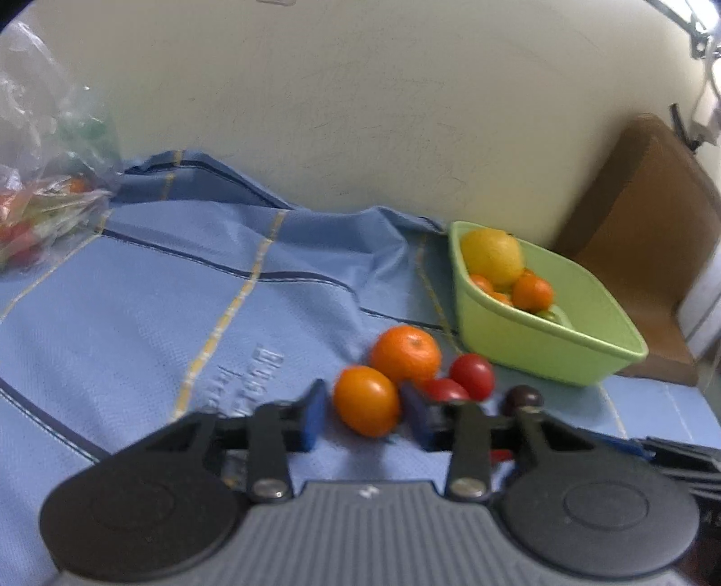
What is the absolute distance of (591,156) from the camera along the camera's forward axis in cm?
27.1

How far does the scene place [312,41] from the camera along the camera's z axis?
0.20 m

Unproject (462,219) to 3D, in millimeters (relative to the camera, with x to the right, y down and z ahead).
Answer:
(96, -92, 325)

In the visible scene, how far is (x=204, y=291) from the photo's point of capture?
0.653 feet

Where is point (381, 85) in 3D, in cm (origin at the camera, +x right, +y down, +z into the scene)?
(1.0, -18.7, 23.5)

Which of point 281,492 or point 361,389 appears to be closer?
point 281,492

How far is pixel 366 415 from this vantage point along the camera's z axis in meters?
0.14

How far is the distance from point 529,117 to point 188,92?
31.2cm

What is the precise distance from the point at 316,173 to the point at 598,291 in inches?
11.90

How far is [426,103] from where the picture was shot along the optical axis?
0.809ft

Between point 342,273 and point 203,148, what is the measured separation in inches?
7.05

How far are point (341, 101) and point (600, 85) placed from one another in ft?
0.86

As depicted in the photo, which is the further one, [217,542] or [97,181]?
[97,181]

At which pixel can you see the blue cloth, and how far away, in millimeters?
(157,316), 169 millimeters

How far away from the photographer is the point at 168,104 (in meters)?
0.22

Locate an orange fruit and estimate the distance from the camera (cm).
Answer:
(368, 401), 14.3 cm

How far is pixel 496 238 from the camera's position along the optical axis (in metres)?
0.28

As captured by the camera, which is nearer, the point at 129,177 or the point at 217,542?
the point at 217,542

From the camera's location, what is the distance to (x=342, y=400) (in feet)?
0.48
